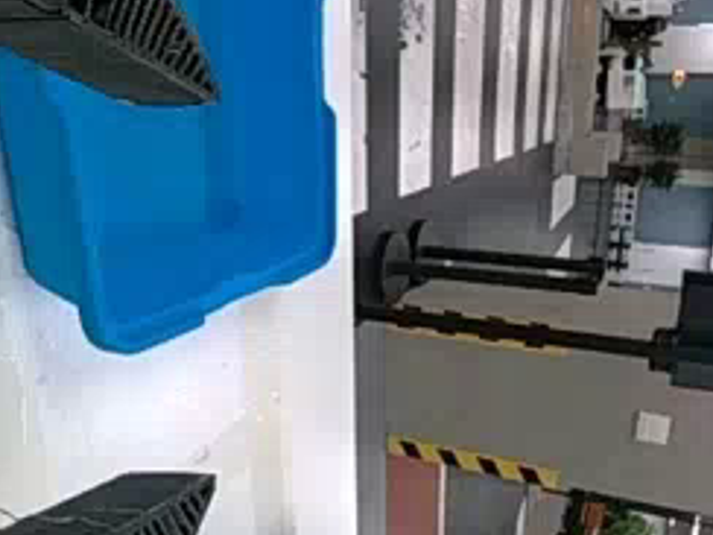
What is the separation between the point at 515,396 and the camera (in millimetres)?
2613

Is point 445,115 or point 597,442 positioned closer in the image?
point 597,442

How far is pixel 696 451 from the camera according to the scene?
7.586ft

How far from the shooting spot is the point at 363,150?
2.456 metres

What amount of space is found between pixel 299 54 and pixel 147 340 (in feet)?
0.803

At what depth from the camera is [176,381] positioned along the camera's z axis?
0.477 m

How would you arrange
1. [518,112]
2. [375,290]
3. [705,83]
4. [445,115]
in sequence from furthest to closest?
[705,83] > [518,112] > [445,115] > [375,290]

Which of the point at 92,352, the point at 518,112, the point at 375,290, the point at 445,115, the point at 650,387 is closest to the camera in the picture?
the point at 92,352

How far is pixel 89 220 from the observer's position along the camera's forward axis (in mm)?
306

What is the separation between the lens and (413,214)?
2999mm

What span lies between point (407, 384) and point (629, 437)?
3.212 feet

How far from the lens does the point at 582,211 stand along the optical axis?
8946 millimetres

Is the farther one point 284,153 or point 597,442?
point 597,442

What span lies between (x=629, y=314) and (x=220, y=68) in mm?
2539

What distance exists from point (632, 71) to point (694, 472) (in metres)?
7.663

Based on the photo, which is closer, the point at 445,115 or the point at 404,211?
the point at 404,211

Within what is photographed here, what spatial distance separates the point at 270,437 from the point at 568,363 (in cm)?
211.8

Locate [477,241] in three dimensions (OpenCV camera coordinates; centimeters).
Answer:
(80.2, -17.2, 410.4)

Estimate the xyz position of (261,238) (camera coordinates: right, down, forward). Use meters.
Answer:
(-0.070, -0.022, 0.496)

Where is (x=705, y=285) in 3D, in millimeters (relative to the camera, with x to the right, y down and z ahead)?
(945, 46, 1600)

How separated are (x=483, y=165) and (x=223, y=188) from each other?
3699 mm

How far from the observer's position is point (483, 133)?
3.945m

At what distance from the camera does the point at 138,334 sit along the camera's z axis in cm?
33.7
